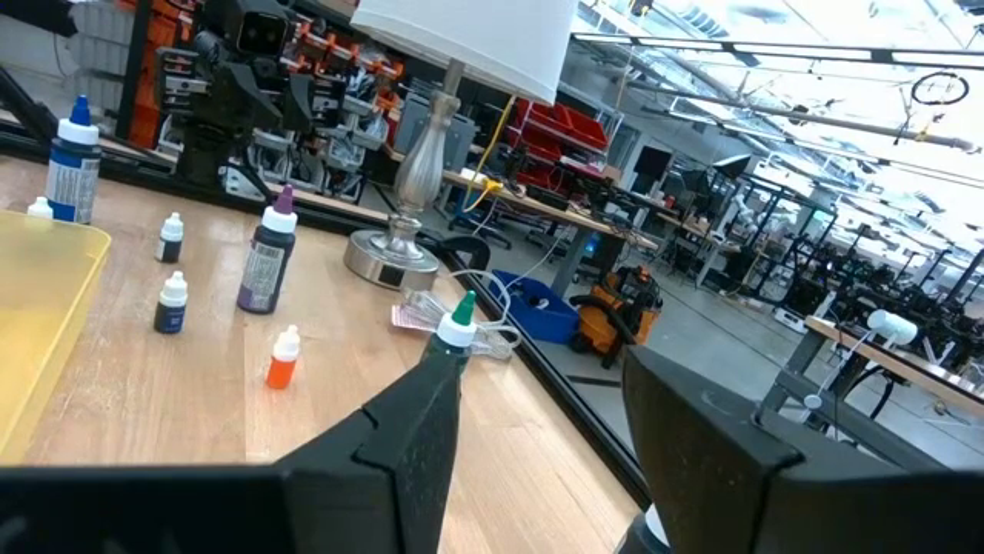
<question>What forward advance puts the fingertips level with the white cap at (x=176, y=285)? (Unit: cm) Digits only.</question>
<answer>24.6</answer>
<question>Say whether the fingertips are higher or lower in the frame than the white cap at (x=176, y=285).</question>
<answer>Lower</answer>
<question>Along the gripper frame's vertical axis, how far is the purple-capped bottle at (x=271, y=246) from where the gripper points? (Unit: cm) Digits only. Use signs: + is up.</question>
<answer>-7.0</answer>
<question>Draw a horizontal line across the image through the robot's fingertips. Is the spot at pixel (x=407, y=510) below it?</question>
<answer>Yes</answer>
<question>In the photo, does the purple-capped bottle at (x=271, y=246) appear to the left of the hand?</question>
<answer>Yes</answer>
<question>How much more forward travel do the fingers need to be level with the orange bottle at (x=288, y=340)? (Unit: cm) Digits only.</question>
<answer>22.6</answer>
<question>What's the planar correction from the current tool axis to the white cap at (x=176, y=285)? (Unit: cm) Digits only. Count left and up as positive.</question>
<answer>24.9, -7.8</answer>
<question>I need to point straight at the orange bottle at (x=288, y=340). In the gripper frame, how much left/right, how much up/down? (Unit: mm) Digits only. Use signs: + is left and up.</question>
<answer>162, -113</answer>
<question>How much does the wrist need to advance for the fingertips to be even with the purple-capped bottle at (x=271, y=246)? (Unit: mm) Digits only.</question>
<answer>317</answer>
